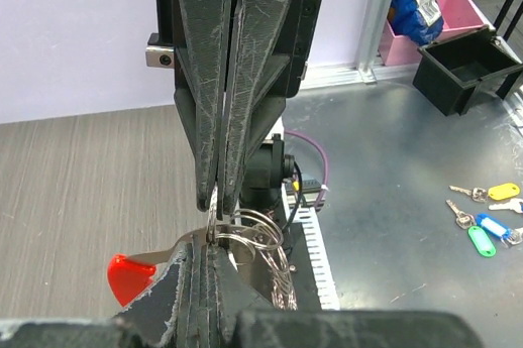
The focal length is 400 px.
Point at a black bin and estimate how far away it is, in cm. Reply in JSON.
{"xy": [465, 70], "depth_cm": 75.8}
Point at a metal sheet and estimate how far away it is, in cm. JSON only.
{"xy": [401, 254], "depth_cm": 57.3}
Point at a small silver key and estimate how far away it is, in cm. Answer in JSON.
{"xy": [513, 204], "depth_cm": 59.5}
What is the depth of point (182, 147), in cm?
73.9
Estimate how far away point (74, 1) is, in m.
0.667
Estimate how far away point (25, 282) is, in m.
0.609
